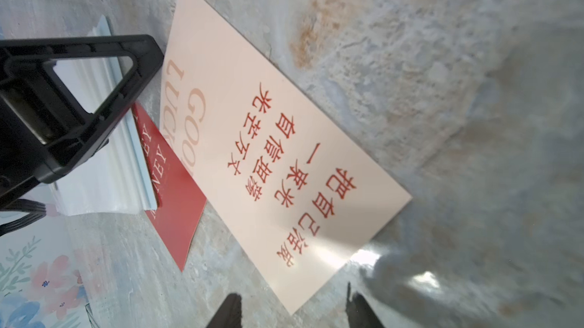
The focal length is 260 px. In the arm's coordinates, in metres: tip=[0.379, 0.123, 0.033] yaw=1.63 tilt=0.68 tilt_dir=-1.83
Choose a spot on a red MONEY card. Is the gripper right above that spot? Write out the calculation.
Red MONEY card: at (181, 200)
Going straight down, the gripper lands at: (333, 273)
Offset right in the image ~ -0.126 m
Offset up in the image ~ -0.002 m
Image right, in the arm's axes = (cos(yaw), sin(yaw)) = (cos(1.63), sin(1.63)) = (-0.059, 0.998)
Image up, in the arm's axes = (-sin(yaw), cos(yaw)) = (-0.998, -0.059)
Move = offset right * image right + offset up * image up = -0.126 * (-0.059, 0.998) + (-0.002) * (-0.998, -0.059) = (0.009, -0.126) m
New position = tip + move = (0.379, 0.123) + (0.009, -0.126) = (0.388, -0.003) m
Length of the move = sqrt(0.009**2 + (-0.126)**2) = 0.126 m
Lined up (within 0.02 m)? 0.126 >= 0.02, so no
